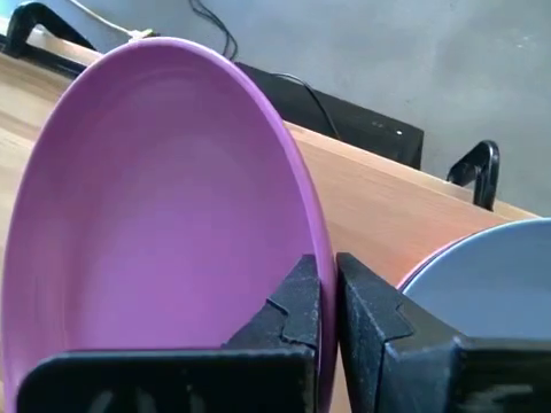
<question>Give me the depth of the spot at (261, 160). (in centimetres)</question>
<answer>12.9 centimetres</answer>
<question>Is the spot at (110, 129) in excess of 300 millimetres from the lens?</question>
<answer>no</answer>
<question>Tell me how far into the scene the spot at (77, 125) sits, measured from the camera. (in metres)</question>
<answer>0.179 metres</answer>
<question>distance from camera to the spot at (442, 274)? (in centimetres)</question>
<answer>20.1 centimetres</answer>
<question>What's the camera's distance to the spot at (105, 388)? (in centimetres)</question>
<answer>3.5 centimetres</answer>
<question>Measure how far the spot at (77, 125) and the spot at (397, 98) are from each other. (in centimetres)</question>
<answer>129.0 centimetres</answer>
